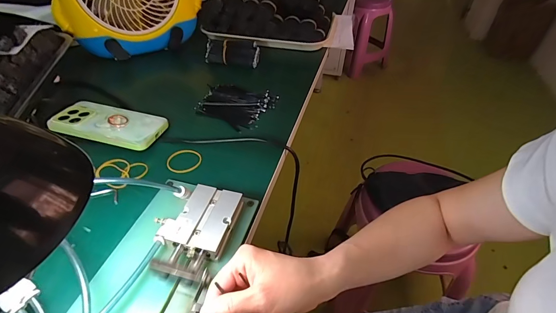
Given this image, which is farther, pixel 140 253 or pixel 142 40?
pixel 142 40

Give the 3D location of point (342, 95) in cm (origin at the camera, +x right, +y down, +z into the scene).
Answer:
(42.0, -39.7, 201.8)

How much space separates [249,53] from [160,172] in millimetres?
321

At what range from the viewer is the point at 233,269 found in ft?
0.897

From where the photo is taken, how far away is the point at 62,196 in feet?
0.590

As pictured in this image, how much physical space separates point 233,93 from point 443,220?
14.40 inches

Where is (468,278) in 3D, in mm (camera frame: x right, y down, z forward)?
(449, 288, 726)

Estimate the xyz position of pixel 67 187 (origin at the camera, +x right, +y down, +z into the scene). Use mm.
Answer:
(-125, 18, 183)

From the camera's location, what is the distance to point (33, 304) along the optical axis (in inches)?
9.98

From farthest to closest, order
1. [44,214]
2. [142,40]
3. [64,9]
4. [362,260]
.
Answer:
[142,40]
[64,9]
[362,260]
[44,214]

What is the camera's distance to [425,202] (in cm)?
37.5

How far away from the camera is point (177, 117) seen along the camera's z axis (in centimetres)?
49.9

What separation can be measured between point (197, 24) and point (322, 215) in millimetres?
921

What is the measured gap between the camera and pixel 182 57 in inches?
27.05

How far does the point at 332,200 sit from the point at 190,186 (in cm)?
106.3

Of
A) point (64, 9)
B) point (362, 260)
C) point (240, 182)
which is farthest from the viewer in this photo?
point (64, 9)

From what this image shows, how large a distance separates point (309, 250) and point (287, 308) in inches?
37.30

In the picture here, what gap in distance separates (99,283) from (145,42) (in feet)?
1.647

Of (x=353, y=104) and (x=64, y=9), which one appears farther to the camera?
(x=353, y=104)

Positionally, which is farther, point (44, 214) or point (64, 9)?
point (64, 9)

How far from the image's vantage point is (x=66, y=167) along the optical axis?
184 millimetres

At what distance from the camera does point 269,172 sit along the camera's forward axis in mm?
401

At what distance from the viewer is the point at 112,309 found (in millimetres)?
261
